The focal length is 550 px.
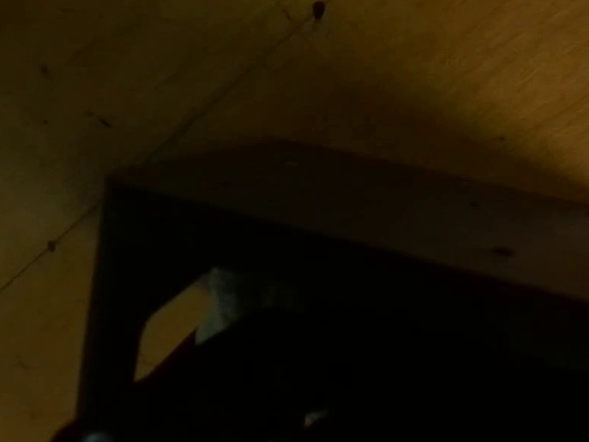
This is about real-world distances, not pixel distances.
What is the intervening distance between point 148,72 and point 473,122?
12.8 centimetres

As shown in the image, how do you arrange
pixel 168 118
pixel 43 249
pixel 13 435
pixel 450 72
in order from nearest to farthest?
pixel 450 72, pixel 168 118, pixel 43 249, pixel 13 435

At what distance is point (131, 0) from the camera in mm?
219

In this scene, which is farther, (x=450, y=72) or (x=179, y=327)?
(x=179, y=327)

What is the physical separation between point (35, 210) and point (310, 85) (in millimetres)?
139

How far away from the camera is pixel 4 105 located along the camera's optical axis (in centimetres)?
24.1

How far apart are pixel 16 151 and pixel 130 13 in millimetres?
84

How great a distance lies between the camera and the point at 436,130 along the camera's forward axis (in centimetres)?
20.5

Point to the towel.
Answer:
[230,299]

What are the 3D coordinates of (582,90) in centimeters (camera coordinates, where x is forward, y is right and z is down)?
(19.3, 9.7, -4.4)

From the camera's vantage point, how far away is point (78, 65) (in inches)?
9.04

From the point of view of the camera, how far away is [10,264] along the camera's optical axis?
25.7 centimetres

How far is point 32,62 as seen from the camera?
0.768 ft

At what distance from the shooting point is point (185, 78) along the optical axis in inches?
8.70

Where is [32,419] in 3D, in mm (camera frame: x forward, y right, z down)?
(272, -131, 100)

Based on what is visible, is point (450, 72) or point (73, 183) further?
point (73, 183)

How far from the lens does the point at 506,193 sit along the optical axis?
19.0 cm

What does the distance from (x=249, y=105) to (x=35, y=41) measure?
0.331ft
